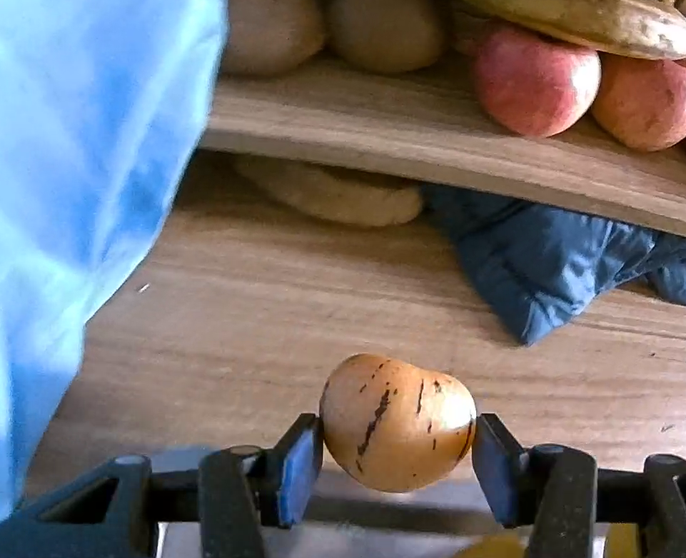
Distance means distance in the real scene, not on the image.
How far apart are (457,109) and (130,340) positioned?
0.18m

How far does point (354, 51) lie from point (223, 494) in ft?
0.67

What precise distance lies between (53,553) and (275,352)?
17.1 cm

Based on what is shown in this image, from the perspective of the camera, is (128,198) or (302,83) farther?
(302,83)

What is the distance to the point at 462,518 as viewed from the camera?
0.623 feet

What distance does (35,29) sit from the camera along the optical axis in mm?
136

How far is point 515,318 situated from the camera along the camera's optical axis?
0.25 m

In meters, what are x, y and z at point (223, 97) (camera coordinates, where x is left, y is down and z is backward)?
(0.054, -0.080, -0.222)

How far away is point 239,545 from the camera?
68mm

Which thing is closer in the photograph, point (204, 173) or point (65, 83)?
point (65, 83)

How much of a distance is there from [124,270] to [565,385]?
217mm

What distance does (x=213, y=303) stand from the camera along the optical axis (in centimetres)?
23.9

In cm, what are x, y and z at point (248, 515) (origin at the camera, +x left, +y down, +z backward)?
(1.5, 3.6, -7.6)

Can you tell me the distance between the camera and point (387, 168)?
0.23 m

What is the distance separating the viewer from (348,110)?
229mm

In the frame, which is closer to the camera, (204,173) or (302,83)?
(302,83)

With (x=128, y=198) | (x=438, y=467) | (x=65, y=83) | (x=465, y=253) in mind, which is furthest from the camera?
(x=465, y=253)

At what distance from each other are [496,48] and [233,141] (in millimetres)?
119

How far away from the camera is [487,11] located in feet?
0.66

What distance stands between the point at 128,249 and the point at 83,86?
8.7 cm

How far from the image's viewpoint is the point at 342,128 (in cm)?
22.2

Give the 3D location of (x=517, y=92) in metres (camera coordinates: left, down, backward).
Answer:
(-0.073, -0.080, -0.208)

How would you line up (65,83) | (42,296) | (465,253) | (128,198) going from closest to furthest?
(65,83)
(42,296)
(128,198)
(465,253)
